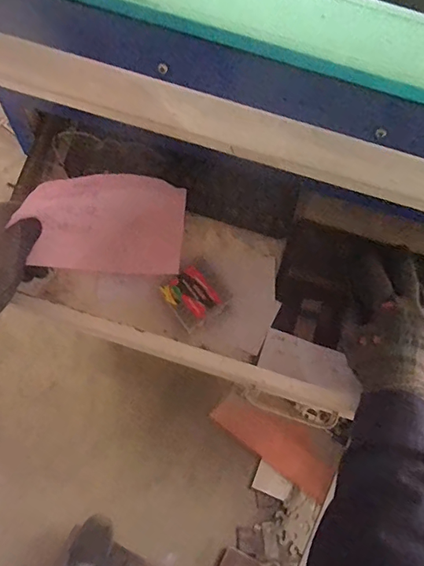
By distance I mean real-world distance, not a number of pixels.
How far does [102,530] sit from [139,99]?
1230 mm

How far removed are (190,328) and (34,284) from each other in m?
0.19

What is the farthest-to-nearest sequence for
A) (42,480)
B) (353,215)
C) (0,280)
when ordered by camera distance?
(42,480) > (353,215) > (0,280)

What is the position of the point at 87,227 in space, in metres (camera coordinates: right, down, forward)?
(-0.138, -0.062, 0.500)

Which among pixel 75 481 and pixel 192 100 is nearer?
pixel 192 100

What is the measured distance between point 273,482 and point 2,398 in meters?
0.93

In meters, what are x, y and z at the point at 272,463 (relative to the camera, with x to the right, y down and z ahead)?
(0.193, 0.581, 1.437)

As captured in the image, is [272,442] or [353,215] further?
[272,442]

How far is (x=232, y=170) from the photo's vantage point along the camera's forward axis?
553 millimetres

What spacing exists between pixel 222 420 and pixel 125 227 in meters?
1.09

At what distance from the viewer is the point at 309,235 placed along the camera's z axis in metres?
0.55

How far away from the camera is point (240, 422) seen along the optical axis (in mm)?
1470

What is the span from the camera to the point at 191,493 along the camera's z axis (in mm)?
1414

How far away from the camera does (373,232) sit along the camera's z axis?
586 millimetres

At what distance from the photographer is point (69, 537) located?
1.27 meters

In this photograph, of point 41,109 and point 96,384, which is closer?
point 41,109

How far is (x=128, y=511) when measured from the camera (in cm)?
137.3

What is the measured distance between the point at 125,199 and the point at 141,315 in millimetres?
134

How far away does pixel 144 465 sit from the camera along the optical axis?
56.04 inches

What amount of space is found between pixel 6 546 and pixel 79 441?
36.1 cm

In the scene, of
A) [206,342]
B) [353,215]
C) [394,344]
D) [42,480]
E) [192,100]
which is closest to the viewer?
[192,100]

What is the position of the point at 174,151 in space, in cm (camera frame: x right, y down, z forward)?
(-4.4, -15.5, 54.5)

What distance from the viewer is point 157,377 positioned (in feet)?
4.88
